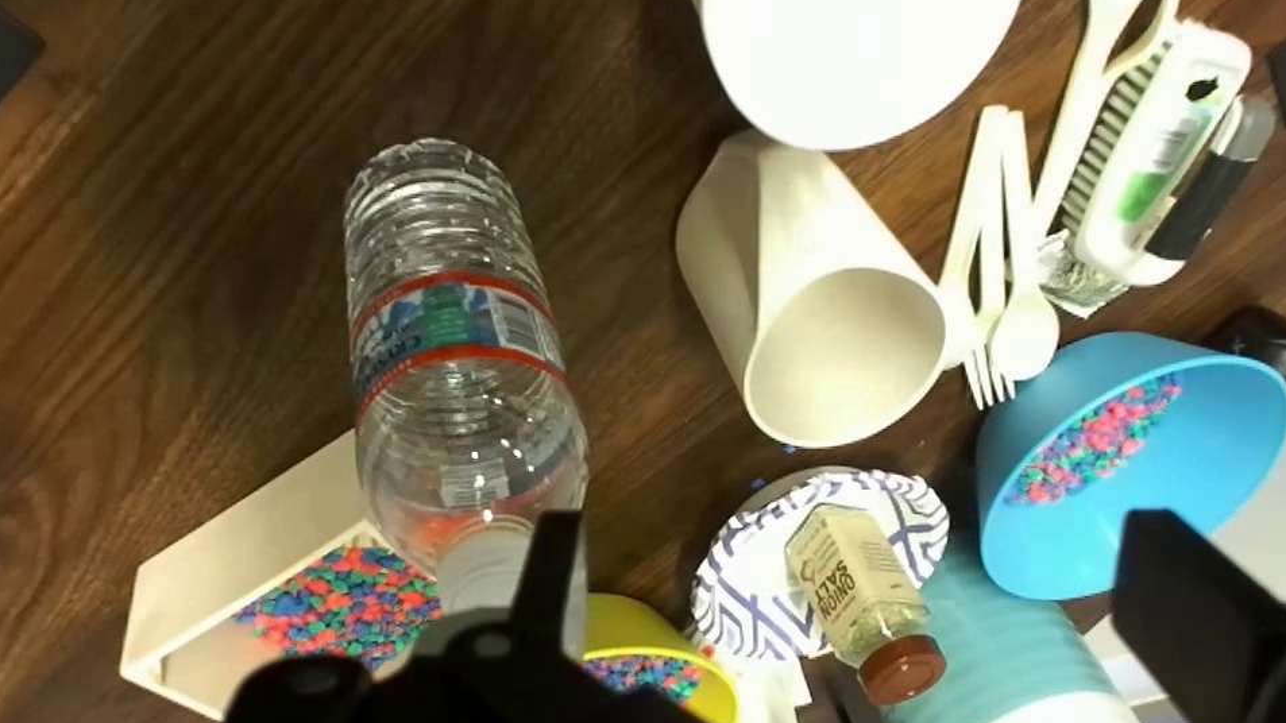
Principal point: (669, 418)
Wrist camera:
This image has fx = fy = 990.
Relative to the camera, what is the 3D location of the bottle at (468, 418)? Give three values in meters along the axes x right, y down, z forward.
(-0.052, -0.001, 0.256)
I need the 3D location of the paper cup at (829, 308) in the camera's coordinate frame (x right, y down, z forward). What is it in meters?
(0.062, -0.045, 0.390)
